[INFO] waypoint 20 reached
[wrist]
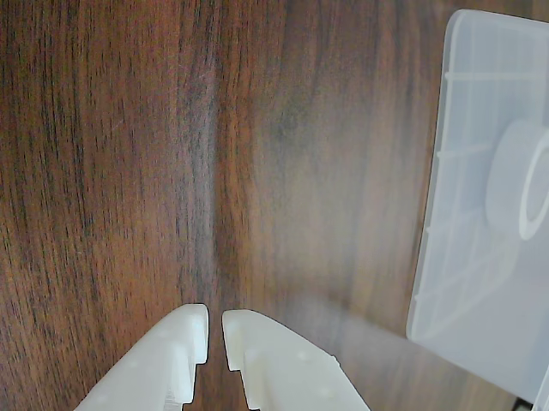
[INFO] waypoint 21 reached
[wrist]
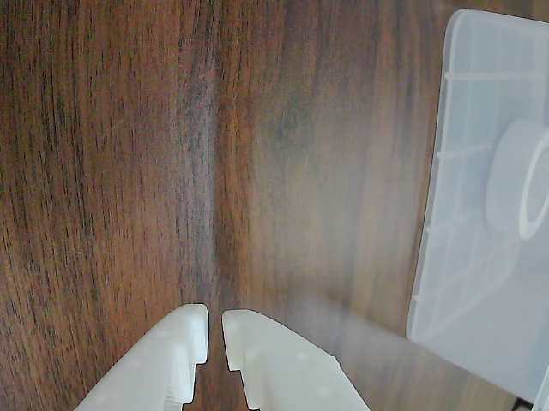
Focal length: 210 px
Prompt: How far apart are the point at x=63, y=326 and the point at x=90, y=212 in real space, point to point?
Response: 2.7 inches

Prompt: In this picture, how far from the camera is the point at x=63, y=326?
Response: 4.5 inches

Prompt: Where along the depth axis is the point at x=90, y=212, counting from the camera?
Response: 4.3 inches

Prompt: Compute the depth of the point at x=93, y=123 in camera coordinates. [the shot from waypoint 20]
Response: 4.0 inches

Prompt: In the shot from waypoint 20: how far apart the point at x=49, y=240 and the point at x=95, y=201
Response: 1.1 inches

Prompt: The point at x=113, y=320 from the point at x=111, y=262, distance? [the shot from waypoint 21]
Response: 1.4 inches

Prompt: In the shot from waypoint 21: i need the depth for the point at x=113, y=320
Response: 4.9 inches

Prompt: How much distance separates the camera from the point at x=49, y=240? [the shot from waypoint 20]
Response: 4.1 inches

